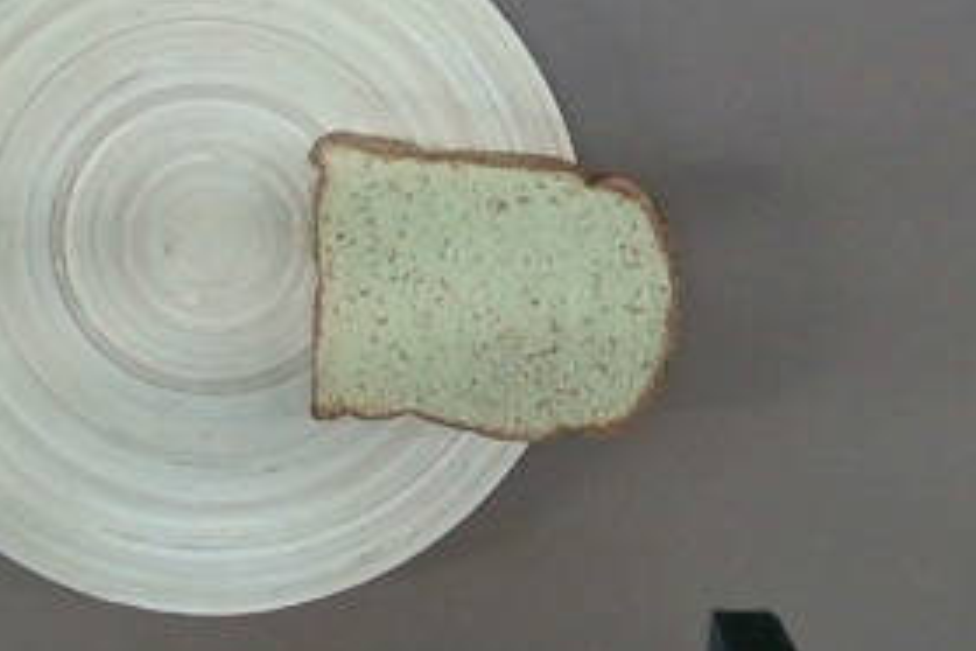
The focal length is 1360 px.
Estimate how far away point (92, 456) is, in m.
0.557
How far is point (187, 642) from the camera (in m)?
0.594
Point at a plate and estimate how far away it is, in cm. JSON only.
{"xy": [64, 197], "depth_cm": 54.7}
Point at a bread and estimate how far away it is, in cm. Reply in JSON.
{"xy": [494, 285], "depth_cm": 51.6}
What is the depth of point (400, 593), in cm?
59.1
